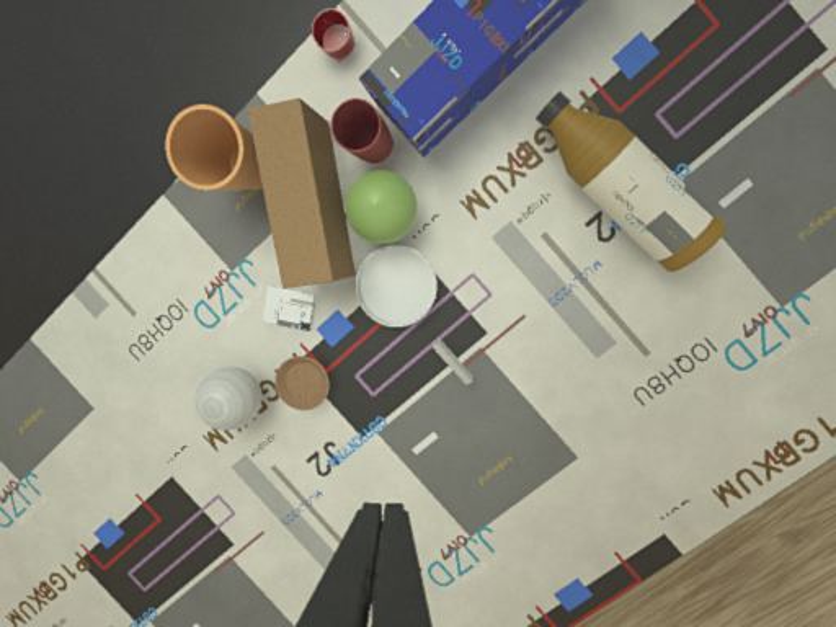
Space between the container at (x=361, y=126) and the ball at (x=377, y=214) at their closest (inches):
0.4 inches
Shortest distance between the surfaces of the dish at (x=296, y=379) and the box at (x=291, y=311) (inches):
1.1 inches
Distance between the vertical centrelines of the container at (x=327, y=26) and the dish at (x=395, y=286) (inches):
9.4 inches
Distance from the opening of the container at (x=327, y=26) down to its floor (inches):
0.9 inches
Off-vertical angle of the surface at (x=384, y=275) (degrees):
90°
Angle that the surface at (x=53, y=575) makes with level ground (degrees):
0°
